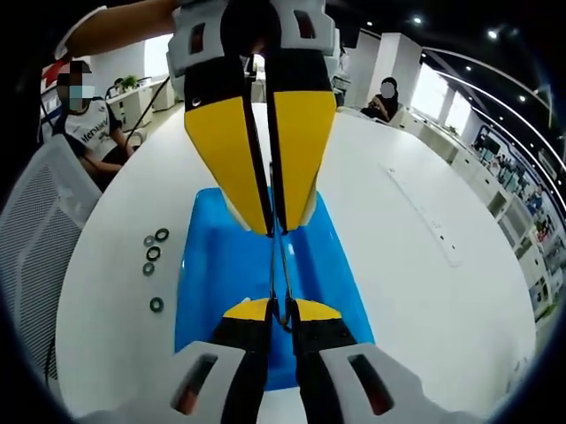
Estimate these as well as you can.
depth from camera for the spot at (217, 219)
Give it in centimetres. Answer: 19.0
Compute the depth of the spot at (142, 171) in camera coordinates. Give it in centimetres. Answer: 26.1
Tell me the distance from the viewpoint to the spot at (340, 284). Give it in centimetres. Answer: 13.2
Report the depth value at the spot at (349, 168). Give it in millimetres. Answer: 350
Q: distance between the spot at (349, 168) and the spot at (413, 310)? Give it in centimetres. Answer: 28.2
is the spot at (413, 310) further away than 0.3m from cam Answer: no
